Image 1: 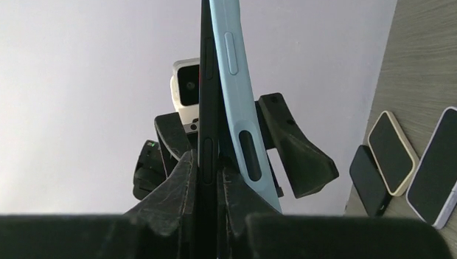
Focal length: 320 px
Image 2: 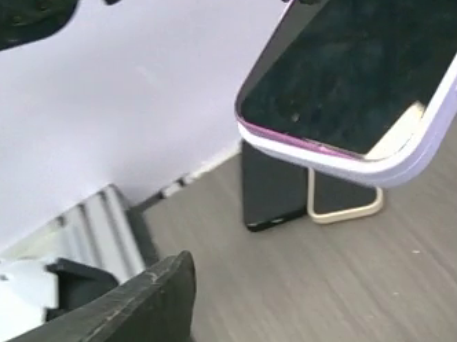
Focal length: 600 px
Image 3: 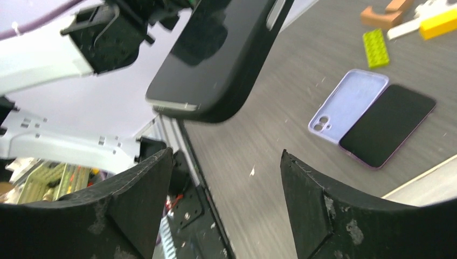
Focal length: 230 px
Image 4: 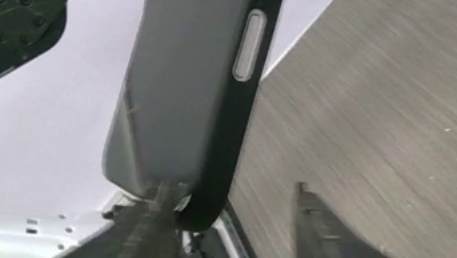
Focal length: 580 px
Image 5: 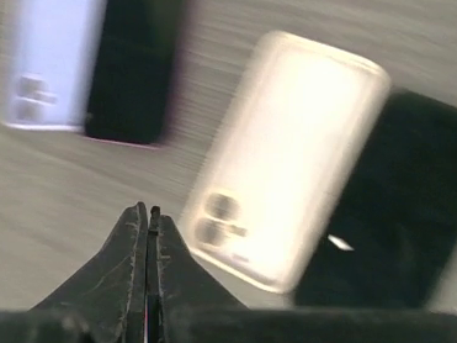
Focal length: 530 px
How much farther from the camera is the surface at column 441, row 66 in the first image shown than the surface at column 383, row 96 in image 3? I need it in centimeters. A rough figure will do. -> 8 centimeters
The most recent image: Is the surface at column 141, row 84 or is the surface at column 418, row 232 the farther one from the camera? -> The surface at column 141, row 84
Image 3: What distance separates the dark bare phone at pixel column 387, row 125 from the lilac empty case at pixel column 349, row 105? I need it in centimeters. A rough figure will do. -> 8 centimeters
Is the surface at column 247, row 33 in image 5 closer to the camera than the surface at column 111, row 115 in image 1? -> Yes
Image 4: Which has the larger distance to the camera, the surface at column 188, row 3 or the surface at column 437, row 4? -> The surface at column 437, row 4
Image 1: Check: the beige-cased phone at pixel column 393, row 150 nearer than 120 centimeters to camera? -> Yes
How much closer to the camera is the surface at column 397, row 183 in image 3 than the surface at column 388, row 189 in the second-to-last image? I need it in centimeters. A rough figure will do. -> 18 centimeters
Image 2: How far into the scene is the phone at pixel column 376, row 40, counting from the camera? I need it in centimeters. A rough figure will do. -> 18 centimeters
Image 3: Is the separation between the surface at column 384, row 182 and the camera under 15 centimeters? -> No
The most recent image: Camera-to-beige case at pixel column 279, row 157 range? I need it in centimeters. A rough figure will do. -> 34 centimeters
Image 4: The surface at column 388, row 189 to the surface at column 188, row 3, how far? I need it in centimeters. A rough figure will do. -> 37 centimeters
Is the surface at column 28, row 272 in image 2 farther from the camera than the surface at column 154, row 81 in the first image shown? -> No
